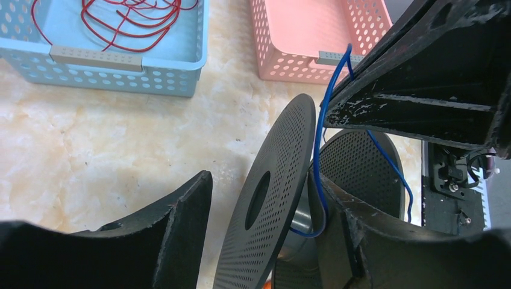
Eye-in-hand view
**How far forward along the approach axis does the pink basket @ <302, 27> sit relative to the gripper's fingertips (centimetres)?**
38

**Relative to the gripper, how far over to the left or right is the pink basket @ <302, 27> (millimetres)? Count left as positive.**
-76

